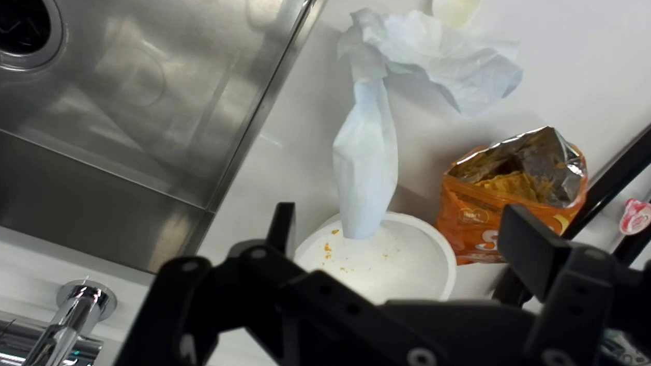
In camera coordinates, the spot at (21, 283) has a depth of 14.9in.
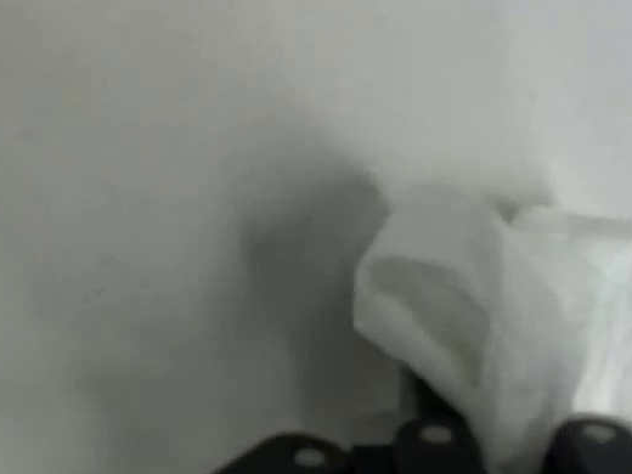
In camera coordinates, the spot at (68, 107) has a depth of 5.7in.
